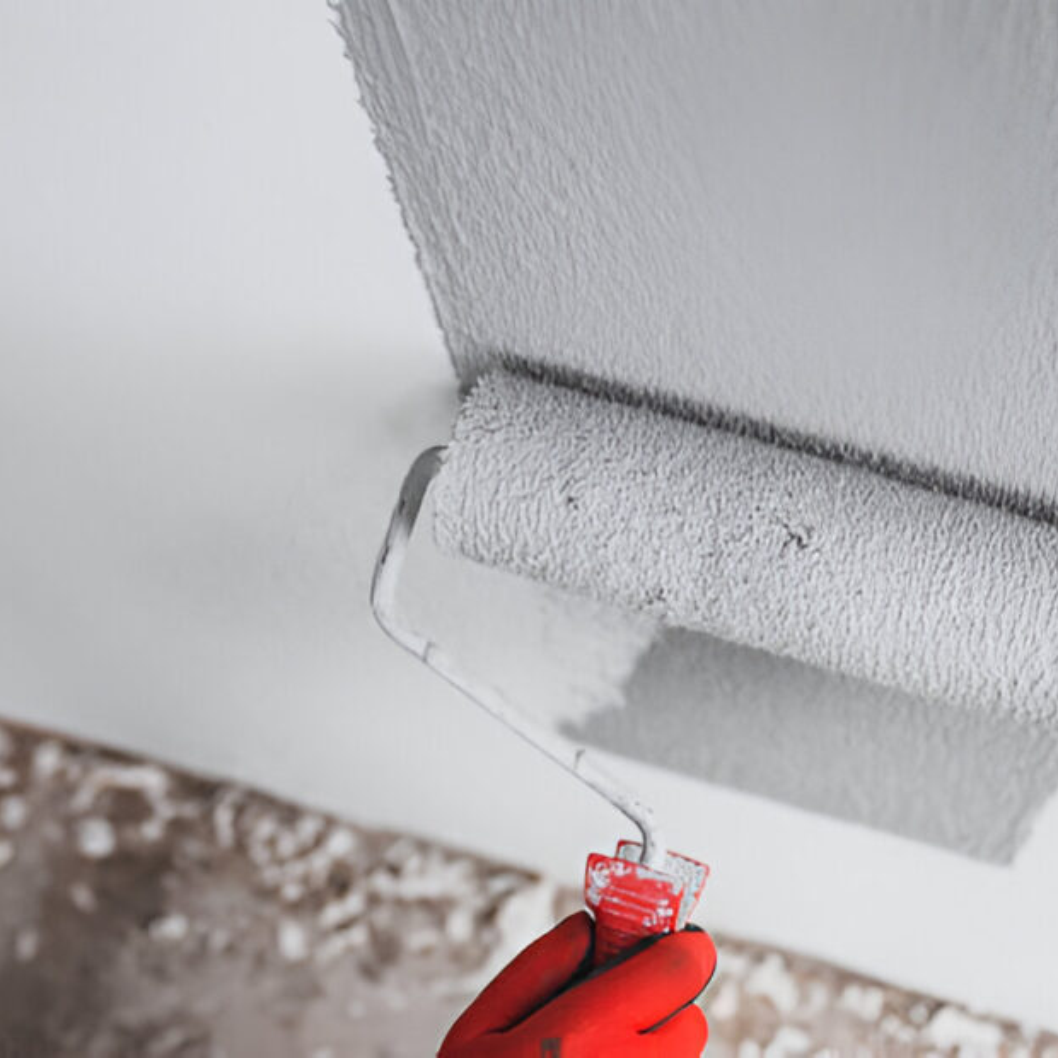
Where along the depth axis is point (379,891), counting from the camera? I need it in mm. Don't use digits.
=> seven hundred ninety-six millimetres
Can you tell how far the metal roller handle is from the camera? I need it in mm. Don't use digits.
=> five hundred eighty-six millimetres
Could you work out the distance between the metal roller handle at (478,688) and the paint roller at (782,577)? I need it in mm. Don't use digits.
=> one hundred eighteen millimetres
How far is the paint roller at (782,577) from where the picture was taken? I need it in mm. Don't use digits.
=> five hundred forty-two millimetres
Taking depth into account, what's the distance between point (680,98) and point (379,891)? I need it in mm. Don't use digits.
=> four hundred forty-one millimetres
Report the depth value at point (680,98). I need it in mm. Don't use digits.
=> five hundred two millimetres
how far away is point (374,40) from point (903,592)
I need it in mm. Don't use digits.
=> two hundred thirty millimetres
